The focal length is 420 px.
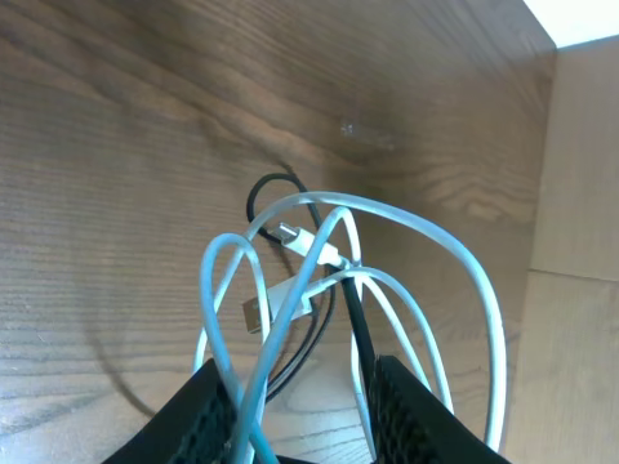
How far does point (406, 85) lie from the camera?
1.515 feet

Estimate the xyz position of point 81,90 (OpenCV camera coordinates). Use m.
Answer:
(-0.132, -0.082, 0.239)

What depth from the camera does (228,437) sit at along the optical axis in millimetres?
87

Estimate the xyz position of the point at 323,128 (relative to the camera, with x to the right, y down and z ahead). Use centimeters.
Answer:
(1.2, -9.4, 37.8)

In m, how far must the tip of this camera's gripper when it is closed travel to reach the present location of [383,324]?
0.392

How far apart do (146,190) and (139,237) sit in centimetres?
3.1

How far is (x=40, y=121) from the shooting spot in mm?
226

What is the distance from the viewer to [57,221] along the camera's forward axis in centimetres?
23.6

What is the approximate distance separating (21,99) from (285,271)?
22.1 cm

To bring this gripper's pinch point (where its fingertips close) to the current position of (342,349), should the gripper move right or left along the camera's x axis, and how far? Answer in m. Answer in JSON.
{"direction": "right", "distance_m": 0.036}

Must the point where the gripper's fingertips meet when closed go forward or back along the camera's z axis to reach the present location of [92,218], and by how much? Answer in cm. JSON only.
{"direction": "forward", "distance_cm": 15.4}

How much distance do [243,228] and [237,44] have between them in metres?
0.138

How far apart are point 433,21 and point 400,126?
0.142 metres

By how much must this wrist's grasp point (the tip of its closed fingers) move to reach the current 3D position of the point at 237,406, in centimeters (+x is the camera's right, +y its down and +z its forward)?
(-1.3, 0.4, -0.5)

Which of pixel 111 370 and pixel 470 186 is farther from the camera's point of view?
pixel 470 186

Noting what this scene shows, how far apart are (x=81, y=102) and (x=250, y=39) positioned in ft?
0.448

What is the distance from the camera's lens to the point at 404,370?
82mm

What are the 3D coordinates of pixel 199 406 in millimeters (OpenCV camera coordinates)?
(-18, 29, 69)

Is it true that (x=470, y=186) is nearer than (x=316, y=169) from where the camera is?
No

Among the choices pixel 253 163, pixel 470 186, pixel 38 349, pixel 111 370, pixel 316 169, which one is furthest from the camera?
pixel 470 186

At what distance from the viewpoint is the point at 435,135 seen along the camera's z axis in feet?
1.681

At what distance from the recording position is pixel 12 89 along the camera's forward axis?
0.707 feet

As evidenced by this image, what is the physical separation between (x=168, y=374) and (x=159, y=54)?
8.53 inches

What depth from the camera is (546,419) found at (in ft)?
2.432

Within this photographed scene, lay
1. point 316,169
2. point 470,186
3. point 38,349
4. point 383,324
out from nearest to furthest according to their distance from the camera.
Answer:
1. point 38,349
2. point 316,169
3. point 383,324
4. point 470,186

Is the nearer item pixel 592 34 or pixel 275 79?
pixel 275 79

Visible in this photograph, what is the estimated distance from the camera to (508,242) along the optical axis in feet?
2.303
